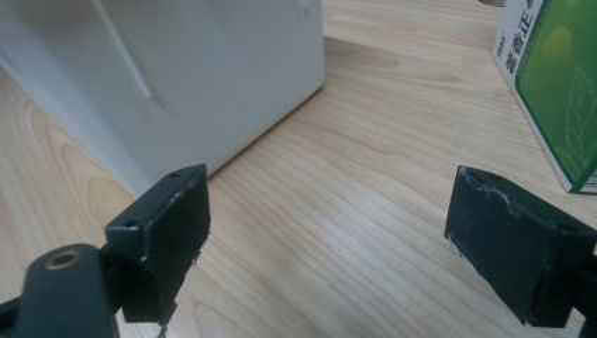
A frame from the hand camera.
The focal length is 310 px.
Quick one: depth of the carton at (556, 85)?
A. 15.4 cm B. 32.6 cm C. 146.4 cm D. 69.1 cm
A
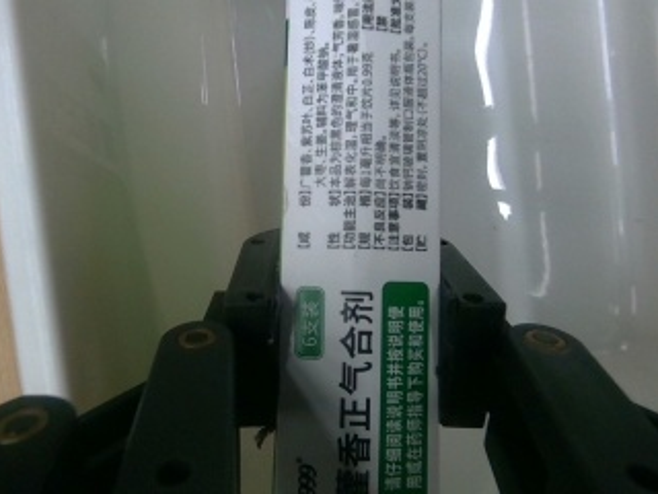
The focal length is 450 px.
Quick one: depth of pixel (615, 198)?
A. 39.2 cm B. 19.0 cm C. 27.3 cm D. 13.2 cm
B
